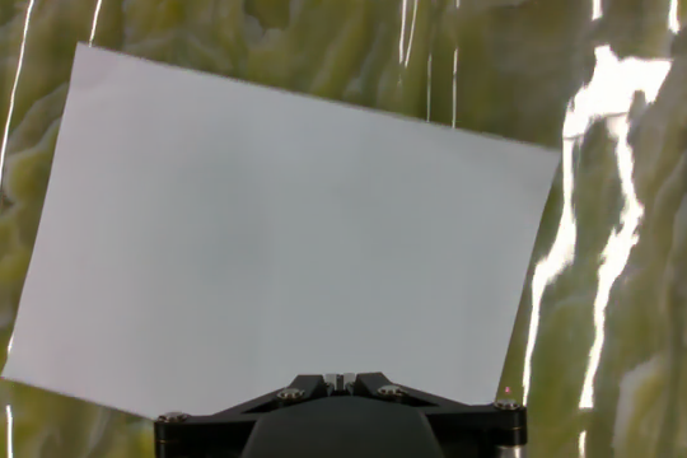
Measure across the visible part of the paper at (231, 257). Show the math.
True size ~ 30.0 cm
Edges: (43, 215), (513, 320)
Size in the image = sqrt((513 - 43)**2 + (320 - 215)**2) = 482 px
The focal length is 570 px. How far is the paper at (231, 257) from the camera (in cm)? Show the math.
Depth = focal length * true size / size in the image = 570 * 30.0 / 482 = 35.5 cm
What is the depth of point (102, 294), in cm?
36.4
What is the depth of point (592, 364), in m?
0.342
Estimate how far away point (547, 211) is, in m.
0.343
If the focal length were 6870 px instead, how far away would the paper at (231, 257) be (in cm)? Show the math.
Depth = focal length * true size / size in the image = 6870 * 30.0 / 482 = 427.6 cm
